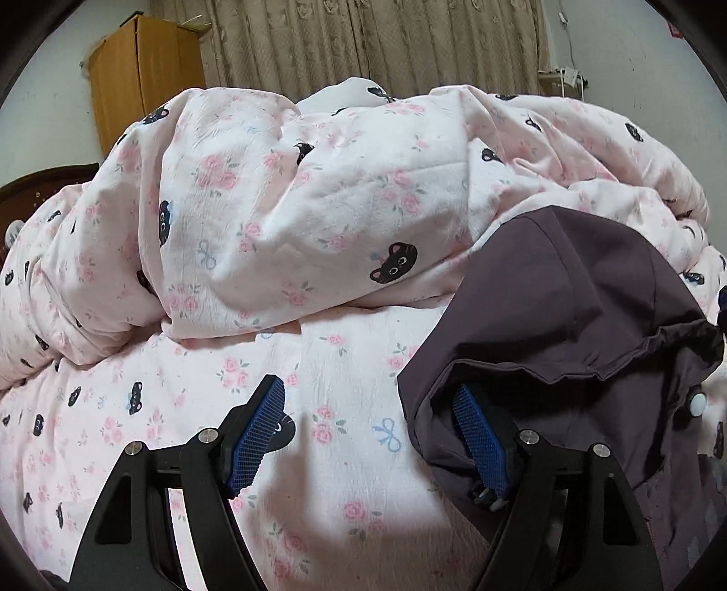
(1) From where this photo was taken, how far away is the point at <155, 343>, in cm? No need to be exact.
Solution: Somewhere near 20 cm.
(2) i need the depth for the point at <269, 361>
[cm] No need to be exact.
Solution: The depth is 17 cm.
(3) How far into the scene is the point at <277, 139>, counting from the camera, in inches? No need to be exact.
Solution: Somewhere near 7 in.
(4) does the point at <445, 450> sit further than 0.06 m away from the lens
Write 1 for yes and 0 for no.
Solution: 1
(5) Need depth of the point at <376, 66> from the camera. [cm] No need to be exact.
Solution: Roughly 120 cm.
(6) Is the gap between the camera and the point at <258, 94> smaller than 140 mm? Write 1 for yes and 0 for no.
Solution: 0
